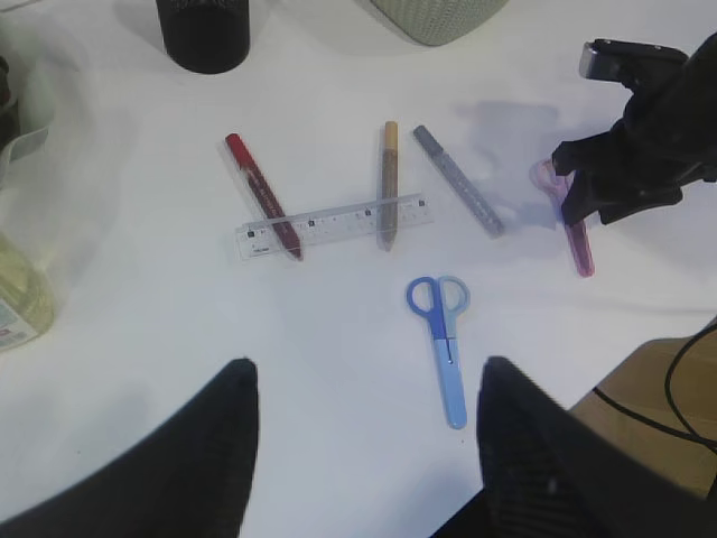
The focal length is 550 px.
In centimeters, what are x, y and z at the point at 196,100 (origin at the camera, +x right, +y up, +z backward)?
(-14.8, 13.7, -50.4)

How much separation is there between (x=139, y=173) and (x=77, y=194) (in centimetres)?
5.0

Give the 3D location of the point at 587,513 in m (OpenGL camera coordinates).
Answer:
(0.028, -0.032, -0.068)

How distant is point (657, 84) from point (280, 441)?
0.350 metres

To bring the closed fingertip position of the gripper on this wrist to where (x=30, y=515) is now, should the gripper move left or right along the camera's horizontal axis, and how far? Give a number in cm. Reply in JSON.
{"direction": "left", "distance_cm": 4.1}

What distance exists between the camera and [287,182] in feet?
1.588

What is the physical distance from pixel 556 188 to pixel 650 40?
258mm

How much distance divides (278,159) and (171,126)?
0.097m

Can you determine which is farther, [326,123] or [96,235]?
[326,123]

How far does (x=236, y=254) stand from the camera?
0.448m

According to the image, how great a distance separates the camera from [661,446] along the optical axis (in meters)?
1.209

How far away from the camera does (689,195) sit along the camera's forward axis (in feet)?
1.808

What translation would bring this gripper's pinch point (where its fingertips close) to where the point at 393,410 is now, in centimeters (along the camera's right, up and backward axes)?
(2.4, -8.9, -29.8)

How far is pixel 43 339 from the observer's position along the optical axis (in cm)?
39.9

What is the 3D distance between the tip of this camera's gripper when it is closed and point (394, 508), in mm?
310

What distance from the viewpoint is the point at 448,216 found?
49.6 centimetres

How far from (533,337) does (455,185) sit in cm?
15.2

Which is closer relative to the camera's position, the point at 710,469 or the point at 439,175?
the point at 439,175

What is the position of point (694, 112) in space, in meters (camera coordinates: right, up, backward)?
(0.203, 0.084, -0.337)

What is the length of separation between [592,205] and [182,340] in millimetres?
334

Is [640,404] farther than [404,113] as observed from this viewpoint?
Yes

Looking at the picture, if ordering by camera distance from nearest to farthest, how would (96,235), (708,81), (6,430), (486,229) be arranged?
1. (708,81)
2. (6,430)
3. (96,235)
4. (486,229)

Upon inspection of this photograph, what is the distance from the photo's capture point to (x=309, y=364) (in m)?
0.422

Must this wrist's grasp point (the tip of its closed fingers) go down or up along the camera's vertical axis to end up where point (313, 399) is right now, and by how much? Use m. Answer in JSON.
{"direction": "down", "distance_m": 0.079}

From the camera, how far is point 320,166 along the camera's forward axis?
0.496 metres

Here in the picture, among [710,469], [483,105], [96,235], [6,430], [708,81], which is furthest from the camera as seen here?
[710,469]

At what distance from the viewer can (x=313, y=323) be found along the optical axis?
0.435m
